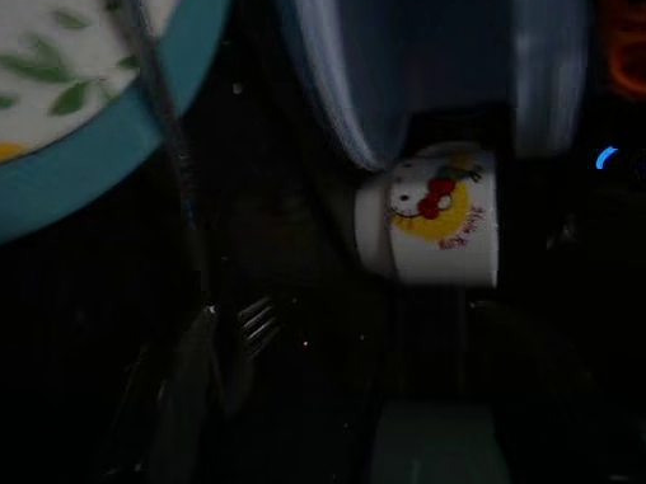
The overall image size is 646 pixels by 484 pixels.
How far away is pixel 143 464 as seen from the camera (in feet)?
0.212

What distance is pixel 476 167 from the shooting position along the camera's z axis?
301mm

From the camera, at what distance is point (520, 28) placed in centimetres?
21.4

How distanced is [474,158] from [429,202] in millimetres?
42

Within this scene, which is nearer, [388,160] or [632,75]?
[632,75]

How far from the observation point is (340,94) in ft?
0.659

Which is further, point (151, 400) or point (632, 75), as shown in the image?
point (632, 75)

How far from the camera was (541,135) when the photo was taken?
24.8 centimetres

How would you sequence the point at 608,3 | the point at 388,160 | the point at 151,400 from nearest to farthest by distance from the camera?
the point at 151,400 < the point at 608,3 < the point at 388,160

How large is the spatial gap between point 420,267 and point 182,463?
9.48 inches

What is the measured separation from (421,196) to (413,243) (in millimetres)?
28

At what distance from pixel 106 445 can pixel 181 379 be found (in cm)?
1.8

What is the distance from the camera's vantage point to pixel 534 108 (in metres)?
0.238

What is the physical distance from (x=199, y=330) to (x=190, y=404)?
14mm

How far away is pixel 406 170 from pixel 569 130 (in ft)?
0.305

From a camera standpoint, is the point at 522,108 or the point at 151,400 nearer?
the point at 151,400

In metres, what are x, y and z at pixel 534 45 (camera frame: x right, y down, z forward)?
(0.088, -0.082, 0.217)

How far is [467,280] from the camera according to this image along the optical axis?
0.301m

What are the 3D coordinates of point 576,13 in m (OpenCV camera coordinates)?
(0.100, -0.091, 0.207)

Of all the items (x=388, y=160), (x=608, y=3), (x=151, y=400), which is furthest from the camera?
(x=388, y=160)

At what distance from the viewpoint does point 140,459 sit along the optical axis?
65mm

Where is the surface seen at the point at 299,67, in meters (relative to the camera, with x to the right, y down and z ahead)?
(-0.009, -0.064, 0.189)

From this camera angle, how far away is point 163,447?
70 mm
